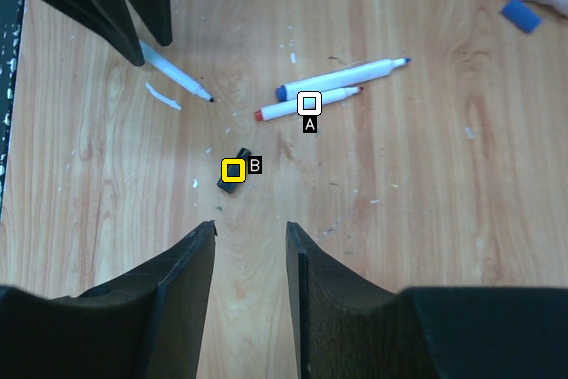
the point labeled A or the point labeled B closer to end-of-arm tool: the point labeled B
